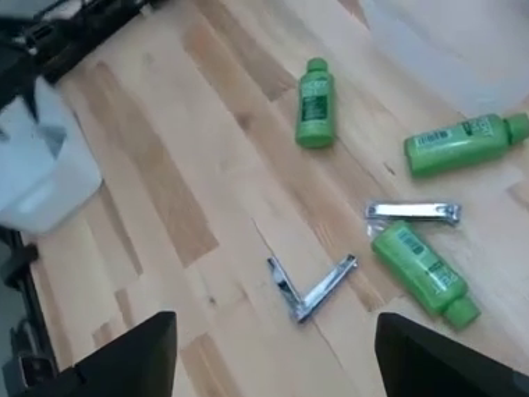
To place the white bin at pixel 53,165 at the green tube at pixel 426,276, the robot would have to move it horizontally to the right in the image.
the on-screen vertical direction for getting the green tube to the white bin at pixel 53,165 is up
